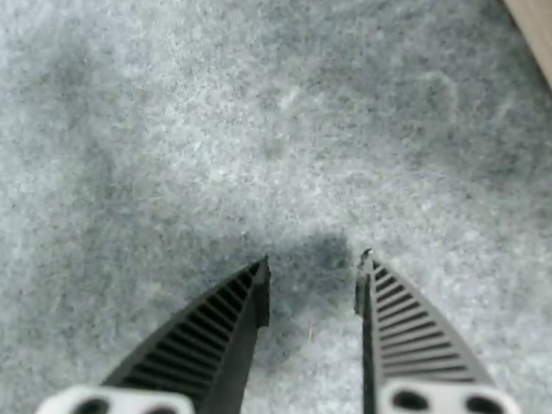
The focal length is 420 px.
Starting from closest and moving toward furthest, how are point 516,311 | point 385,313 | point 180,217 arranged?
point 385,313 → point 516,311 → point 180,217

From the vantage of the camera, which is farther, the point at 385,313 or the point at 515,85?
the point at 515,85

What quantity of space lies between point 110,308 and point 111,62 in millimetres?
86

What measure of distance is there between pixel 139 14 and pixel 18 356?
129 mm

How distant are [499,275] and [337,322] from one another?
49mm

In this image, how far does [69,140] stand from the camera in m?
0.15

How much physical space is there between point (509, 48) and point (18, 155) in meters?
0.17

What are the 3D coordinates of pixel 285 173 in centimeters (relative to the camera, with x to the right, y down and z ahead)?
(0.3, -1.1, 13.6)

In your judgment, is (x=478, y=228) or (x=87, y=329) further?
(x=87, y=329)

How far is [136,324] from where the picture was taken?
0.465ft

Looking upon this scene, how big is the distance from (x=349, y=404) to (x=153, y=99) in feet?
0.39

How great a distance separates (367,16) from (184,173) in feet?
0.26

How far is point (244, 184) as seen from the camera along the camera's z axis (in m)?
0.14

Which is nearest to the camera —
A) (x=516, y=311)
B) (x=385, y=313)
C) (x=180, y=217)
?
(x=385, y=313)

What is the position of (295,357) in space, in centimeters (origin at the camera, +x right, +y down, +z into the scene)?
(0.6, 4.6, 13.1)

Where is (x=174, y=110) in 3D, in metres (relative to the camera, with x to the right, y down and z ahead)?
(-0.035, -0.033, 0.146)

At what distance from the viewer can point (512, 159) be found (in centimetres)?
12.2

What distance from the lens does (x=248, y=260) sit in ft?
0.44

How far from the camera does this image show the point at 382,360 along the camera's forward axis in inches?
3.21

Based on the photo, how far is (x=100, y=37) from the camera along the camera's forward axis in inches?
6.06

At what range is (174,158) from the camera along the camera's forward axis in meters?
0.14

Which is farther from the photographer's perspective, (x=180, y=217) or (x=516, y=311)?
(x=180, y=217)

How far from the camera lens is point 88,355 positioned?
0.15 metres
